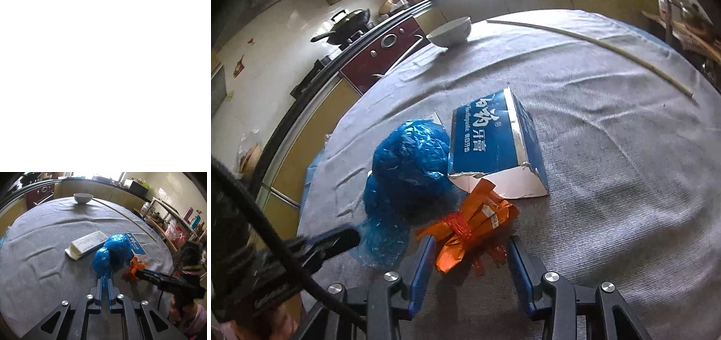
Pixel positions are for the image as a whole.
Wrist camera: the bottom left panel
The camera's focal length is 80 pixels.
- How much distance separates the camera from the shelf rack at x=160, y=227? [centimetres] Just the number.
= 73.2
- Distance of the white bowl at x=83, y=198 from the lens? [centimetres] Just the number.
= 32.0
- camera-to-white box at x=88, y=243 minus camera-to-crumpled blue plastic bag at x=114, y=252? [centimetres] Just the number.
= 3.1
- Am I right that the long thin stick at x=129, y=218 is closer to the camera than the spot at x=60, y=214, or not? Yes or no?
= no
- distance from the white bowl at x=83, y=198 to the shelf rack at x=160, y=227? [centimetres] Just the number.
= 91.0
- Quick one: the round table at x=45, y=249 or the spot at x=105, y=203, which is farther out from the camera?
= spot at x=105, y=203
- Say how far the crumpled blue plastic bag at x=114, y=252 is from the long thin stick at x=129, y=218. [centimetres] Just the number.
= 36.6
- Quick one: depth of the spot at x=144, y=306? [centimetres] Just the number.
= 6.4
